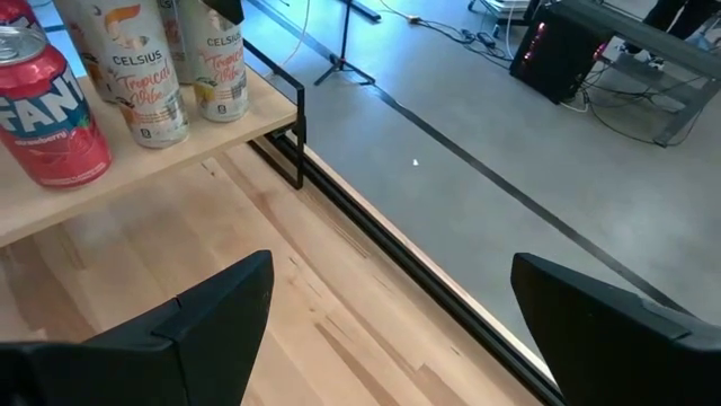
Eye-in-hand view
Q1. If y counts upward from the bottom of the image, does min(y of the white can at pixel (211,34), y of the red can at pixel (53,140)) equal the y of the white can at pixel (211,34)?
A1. no

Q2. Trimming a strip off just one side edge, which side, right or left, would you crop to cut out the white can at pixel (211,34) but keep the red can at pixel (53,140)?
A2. right

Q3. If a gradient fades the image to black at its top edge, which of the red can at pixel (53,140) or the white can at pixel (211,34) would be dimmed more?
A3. the white can

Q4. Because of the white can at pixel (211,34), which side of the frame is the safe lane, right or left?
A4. right

